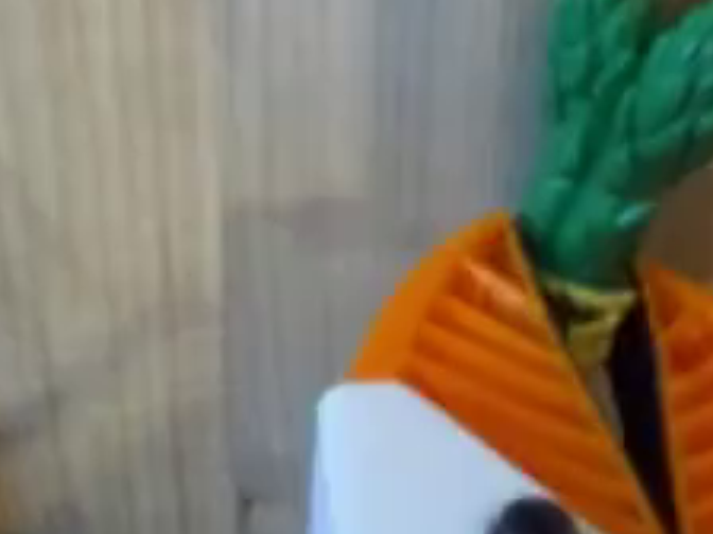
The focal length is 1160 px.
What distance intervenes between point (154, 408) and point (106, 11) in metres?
0.067

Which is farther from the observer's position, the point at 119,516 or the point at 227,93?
the point at 119,516

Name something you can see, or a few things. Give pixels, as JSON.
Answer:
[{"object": "vegetable", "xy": [644, 90]}]

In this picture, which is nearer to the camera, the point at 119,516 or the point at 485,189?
the point at 485,189

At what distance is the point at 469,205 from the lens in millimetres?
176

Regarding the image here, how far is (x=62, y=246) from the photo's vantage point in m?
0.177

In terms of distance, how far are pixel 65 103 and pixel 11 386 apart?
0.050 meters

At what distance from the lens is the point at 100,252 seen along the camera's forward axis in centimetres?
17.8

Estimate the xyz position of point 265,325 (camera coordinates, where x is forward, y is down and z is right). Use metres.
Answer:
(0.185, 0.009, -0.015)

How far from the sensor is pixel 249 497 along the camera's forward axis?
200 mm

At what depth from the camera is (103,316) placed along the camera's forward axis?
18.3 centimetres

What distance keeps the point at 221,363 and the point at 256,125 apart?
0.136ft

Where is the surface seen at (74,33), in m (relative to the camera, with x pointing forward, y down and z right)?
(0.163, -0.033, -0.040)

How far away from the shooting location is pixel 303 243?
0.179 meters

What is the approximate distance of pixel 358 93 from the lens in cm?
16.9

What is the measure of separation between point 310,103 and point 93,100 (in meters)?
0.031

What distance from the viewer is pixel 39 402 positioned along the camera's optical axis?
0.190 m
